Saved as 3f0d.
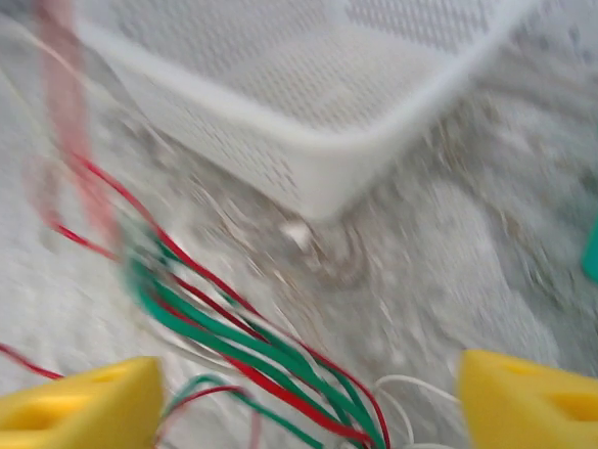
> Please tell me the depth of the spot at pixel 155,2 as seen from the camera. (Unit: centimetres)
33.0 centimeters, roughly.
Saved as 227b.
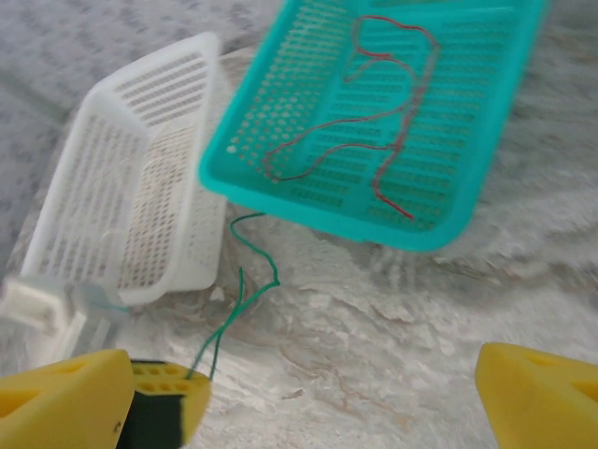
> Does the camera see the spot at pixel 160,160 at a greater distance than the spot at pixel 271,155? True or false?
true
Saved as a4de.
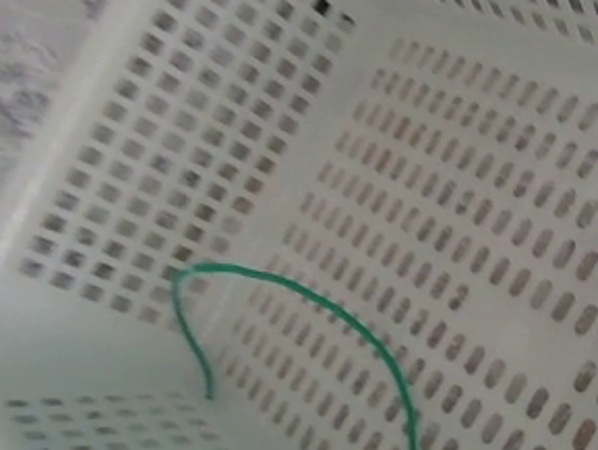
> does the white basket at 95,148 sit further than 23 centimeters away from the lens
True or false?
true
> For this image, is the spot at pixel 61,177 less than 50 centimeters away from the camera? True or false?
true
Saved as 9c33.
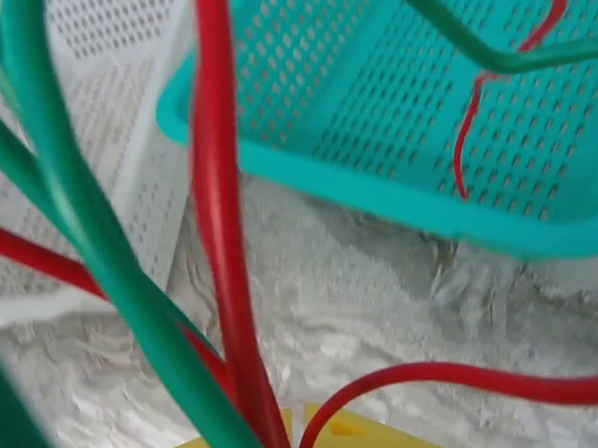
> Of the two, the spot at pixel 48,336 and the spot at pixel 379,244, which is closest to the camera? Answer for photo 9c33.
The spot at pixel 379,244 sits closer.
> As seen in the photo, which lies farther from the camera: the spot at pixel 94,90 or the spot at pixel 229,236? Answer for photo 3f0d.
The spot at pixel 94,90 is more distant.
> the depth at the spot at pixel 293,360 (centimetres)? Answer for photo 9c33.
The spot at pixel 293,360 sits about 31.5 centimeters away.
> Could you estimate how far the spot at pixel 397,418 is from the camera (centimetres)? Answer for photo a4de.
I'd estimate 29.5 centimeters.
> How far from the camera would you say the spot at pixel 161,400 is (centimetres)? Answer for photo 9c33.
Approximately 33.5 centimeters.
